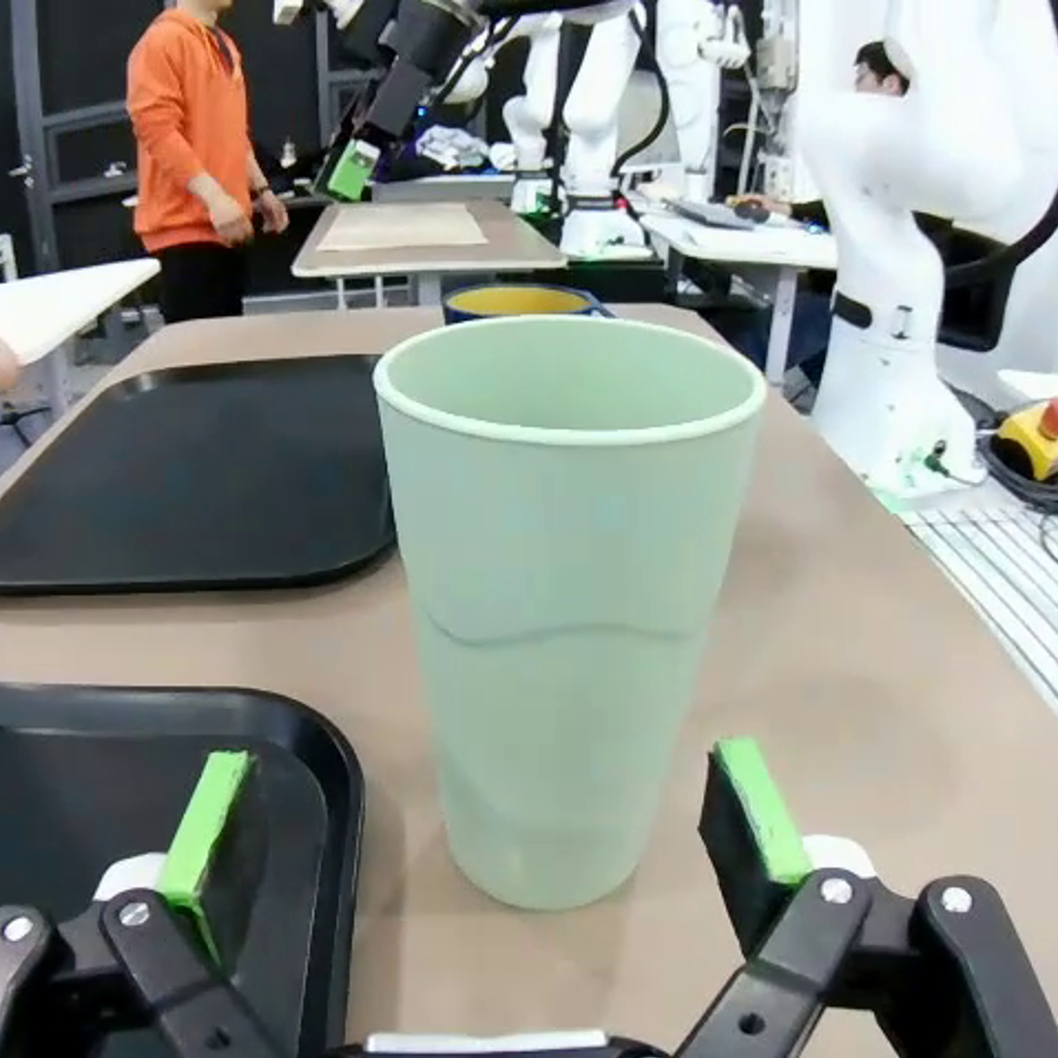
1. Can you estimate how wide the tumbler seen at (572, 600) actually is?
7.2 cm
